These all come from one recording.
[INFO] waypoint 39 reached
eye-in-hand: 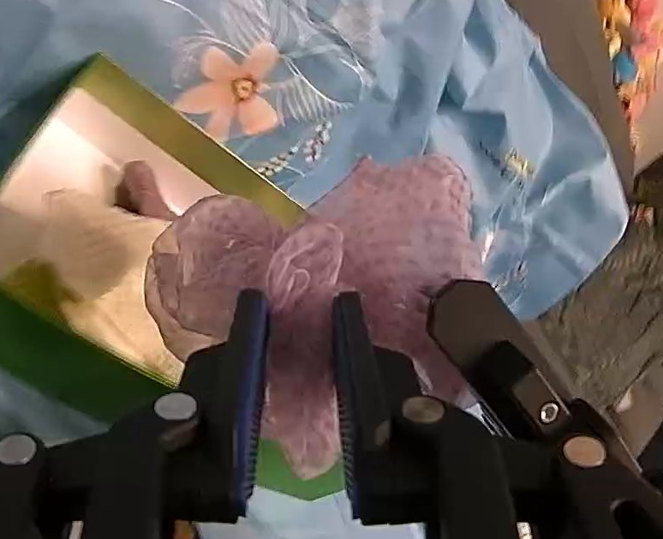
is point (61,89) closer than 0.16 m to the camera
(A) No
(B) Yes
(A)
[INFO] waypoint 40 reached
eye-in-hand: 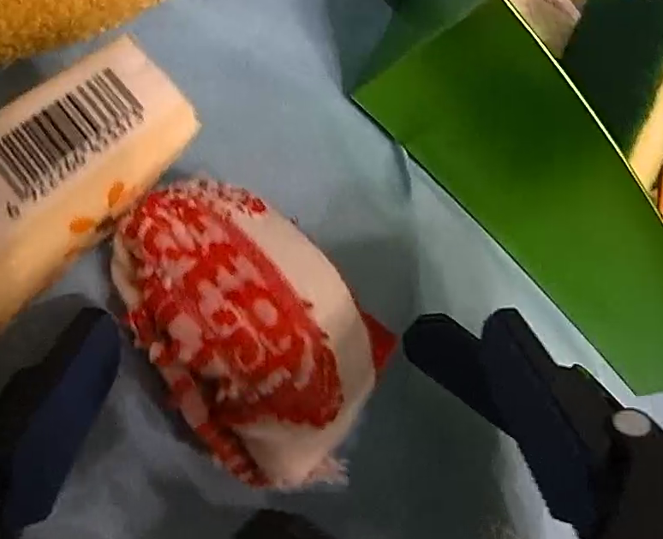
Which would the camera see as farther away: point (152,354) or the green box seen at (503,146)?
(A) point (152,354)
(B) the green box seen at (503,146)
(B)
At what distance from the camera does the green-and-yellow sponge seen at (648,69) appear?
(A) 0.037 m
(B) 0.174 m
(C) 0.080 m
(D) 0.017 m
(B)
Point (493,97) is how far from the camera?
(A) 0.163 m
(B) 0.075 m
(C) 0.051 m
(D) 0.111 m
(A)
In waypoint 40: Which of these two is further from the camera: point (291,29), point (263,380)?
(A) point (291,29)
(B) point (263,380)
(A)
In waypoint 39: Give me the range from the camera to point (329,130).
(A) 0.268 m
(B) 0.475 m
(B)
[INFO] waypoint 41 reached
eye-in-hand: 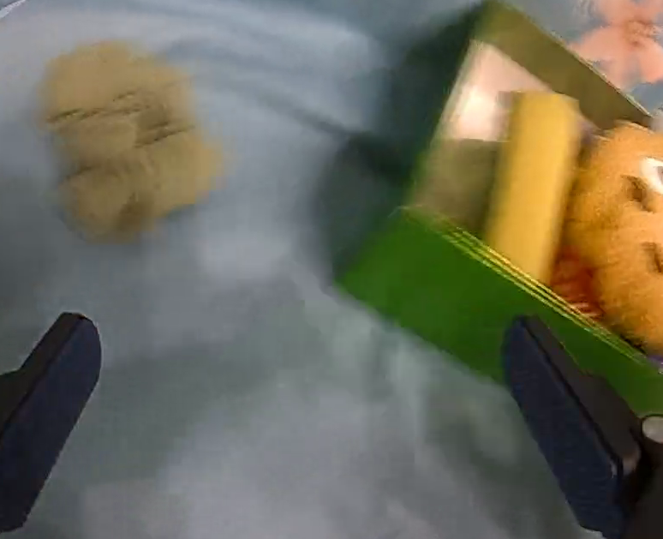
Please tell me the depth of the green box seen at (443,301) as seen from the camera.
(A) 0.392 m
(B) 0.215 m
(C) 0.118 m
(B)
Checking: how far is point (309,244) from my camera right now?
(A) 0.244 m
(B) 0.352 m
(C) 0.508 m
(A)
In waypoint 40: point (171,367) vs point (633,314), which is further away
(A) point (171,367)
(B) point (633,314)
(B)
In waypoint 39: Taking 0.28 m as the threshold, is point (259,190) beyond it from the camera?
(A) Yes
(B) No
(A)
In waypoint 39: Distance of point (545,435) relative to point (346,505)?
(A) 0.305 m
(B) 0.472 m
(A)
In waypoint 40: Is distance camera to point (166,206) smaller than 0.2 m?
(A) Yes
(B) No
(A)
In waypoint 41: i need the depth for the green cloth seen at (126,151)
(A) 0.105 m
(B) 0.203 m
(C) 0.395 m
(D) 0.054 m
(B)
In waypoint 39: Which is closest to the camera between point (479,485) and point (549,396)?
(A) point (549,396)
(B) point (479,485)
(B)
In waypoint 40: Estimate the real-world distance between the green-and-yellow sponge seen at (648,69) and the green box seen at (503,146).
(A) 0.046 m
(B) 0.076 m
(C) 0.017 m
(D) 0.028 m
(B)
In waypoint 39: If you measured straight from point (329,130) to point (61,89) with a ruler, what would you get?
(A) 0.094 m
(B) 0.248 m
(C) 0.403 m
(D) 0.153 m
(B)
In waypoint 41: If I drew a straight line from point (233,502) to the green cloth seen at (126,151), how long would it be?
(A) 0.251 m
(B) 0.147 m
(B)
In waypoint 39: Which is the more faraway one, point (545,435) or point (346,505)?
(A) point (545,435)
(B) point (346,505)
(B)
